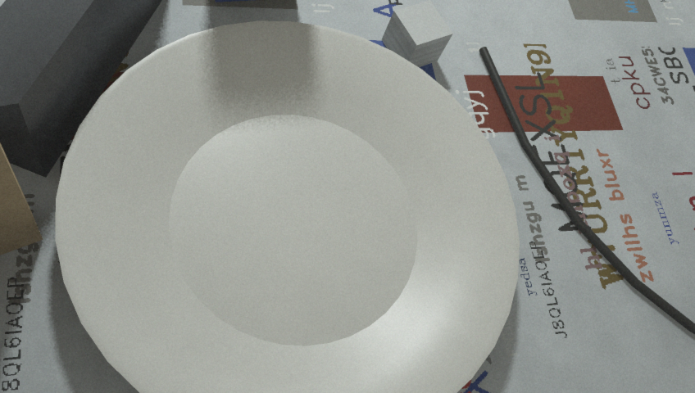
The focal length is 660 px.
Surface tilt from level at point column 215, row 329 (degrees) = 22
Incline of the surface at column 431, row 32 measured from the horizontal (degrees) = 0
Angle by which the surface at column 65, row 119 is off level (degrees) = 90
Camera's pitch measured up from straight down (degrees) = 29
